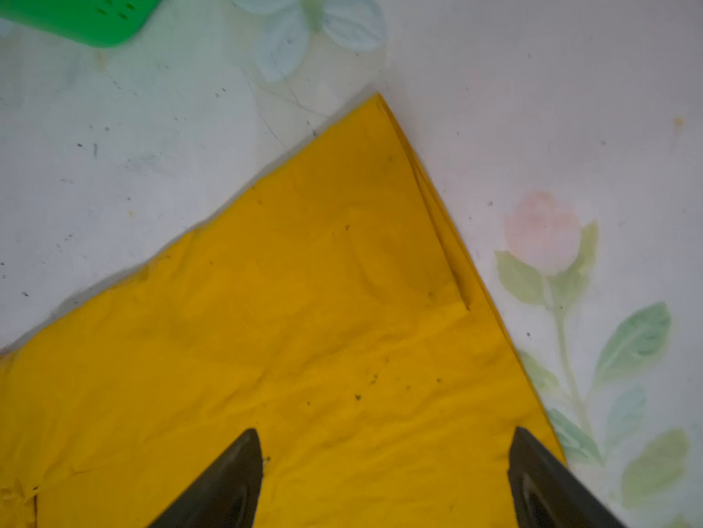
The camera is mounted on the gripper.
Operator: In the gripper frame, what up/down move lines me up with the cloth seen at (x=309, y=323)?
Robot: down: 3.7 cm
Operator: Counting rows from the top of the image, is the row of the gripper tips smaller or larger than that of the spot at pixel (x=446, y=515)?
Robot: smaller
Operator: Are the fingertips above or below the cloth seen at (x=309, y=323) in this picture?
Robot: below
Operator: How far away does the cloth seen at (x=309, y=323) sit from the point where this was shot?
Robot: 20.8 cm
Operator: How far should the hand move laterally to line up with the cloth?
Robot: left: 4.9 cm
